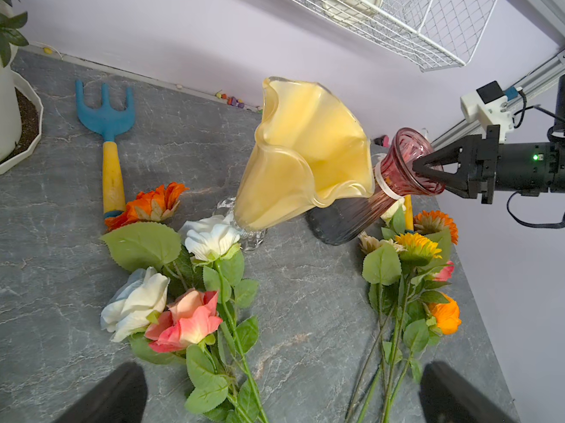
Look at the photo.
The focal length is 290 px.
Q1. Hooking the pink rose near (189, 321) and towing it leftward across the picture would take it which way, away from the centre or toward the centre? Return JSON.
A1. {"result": "away from the centre"}

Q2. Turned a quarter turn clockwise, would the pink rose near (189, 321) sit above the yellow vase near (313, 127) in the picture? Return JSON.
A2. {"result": "yes"}

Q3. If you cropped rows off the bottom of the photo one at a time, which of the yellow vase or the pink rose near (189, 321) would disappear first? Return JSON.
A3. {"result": "the pink rose"}

